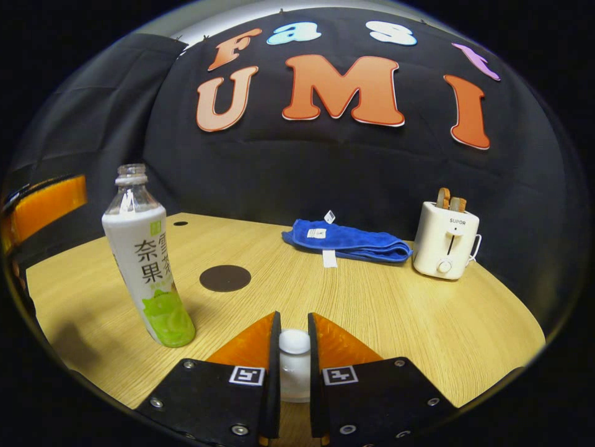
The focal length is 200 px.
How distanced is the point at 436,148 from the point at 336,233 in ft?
1.270

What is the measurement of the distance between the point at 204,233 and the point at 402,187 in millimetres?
575

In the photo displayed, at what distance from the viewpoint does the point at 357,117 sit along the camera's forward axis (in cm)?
44.6

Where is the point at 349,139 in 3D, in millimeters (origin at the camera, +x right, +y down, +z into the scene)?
(142, -255, 479)

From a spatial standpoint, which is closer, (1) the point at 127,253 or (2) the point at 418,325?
(1) the point at 127,253

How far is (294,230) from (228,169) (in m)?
0.323

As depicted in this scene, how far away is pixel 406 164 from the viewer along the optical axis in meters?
0.450

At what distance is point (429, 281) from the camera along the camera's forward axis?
309mm

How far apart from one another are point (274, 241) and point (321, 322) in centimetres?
38.7

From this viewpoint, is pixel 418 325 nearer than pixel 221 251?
Yes

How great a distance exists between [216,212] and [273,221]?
0.228 meters

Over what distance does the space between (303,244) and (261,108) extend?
47.7 cm

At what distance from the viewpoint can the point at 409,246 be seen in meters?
0.485

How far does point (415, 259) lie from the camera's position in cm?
36.6

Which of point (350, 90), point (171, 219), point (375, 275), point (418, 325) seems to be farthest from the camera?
point (171, 219)

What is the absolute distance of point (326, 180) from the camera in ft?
1.779

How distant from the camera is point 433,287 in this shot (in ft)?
0.944

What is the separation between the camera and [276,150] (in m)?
0.545

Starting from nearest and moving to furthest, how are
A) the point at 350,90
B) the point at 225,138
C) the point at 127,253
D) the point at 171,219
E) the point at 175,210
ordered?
the point at 127,253
the point at 350,90
the point at 225,138
the point at 171,219
the point at 175,210

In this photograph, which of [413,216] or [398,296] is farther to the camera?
[413,216]

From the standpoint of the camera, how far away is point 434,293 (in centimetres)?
26.9

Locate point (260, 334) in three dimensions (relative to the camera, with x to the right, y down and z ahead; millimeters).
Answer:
(-24, 83, 111)

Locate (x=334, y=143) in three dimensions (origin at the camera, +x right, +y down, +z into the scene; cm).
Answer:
(10.2, -24.7, 49.6)
